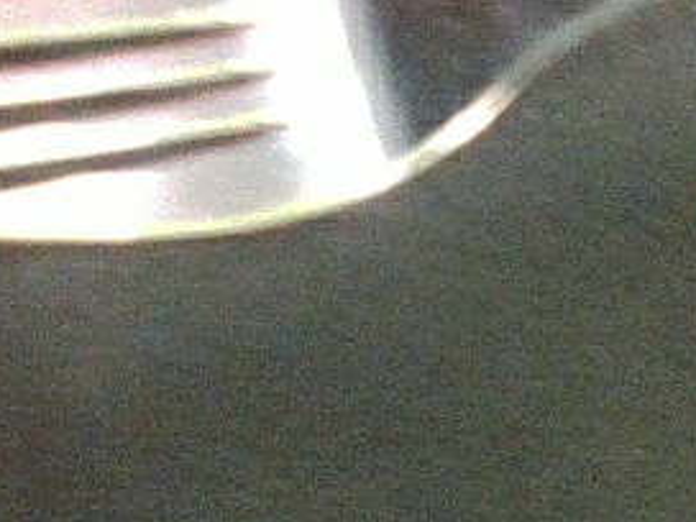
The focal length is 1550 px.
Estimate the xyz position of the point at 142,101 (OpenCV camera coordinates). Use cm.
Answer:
(-2.0, -1.6, 15.7)

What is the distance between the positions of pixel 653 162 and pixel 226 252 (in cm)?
4.4

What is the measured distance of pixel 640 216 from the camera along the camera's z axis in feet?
0.509

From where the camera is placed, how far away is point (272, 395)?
0.158m

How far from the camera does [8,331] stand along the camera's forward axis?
16.0cm

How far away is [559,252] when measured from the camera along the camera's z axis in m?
0.156

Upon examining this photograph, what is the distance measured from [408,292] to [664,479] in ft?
0.105

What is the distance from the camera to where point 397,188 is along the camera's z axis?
157 mm

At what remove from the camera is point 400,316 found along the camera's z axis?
0.157 metres

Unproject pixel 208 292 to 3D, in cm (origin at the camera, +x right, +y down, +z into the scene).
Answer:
(-1.4, 0.3, 15.8)

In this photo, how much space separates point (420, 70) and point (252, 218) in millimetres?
23

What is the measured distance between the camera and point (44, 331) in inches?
6.28

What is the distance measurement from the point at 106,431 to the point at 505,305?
4.2 centimetres

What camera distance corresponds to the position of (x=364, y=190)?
0.156 metres

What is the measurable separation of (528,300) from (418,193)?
1.6 centimetres

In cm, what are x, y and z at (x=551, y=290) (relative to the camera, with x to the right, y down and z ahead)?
(2.1, 0.3, 15.6)

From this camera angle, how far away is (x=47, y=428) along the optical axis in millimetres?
159
